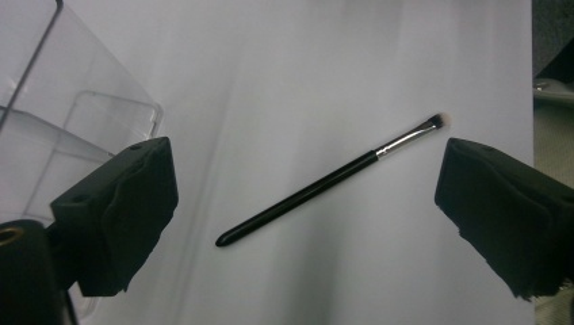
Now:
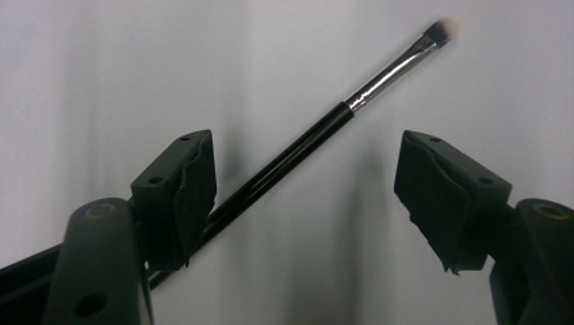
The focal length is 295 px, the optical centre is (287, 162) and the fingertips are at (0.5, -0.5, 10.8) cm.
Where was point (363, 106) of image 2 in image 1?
[385, 154]
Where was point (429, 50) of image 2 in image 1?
[430, 129]
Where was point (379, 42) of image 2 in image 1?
[399, 119]
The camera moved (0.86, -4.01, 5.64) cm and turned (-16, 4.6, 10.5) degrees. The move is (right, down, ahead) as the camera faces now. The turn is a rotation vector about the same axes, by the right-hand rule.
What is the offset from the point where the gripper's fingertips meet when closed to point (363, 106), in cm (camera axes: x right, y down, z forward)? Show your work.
In image 1: (385, 154)
Lens distortion: small
Without the rotation = (385, 154) rotated by (16, -4.6, -10.5) degrees = (353, 54)
Shift in y = 54 - 106 = -52 px
Pixels from centre = 54 - 162 = -108 px
Depth = (focal length * move down - pixels from centre * move ahead) / shift = (295 * (-4.01) - (-108) * 5.64) / (-52) = (-1182.95 - (-609.12)) / (-52) = -573.83 / (-52) = 11.0 cm
Right of the camera = (x - centre x) * depth / focal length = (363 - 287) * 11.0 / 295 = 2.8 cm
Down from the camera = (y - centre y) * depth / focal length = (106 - 162) * 11.0 / 295 = -2.1 cm
Offset = (right, down, depth) - fingertips = (2.8, -2.1, 11.0) - (0.5, -0.5, 10.8) = (2.3, -1.6, 0.2) cm
If I closed now, would that point be between the fingertips? maybe
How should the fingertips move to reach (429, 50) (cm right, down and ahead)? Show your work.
In image 1: (430, 129)
Lens distortion: small
Without the rotation = (430, 129) rotated by (16, -4.6, -10.5) degrees = (396, 18)
Shift in x = 396 - 429 = -33 px
Pixels from centre = 396 - 287 = 109 px
Depth = (focal length * move right - pixels from centre * move ahead) / shift = (295 * 0.86 - 109 * 5.64) / (-33) = (253.7 - 614.76) / (-33) = -361.06 / (-33) = 10.9 cm
Right of the camera = (x - centre x) * depth / focal length = (429 - 287) * 10.9 / 295 = 5.2 cm
Down from the camera = (y - centre y) * depth / focal length = (50 - 162) * 10.9 / 295 = -4.1 cm
Offset = (right, down, depth) - fingertips = (5.2, -4.1, 10.9) - (0.5, -0.5, 10.8) = (4.7, -3.6, 0.1) cm
If I closed now, would that point be between the fingertips? no
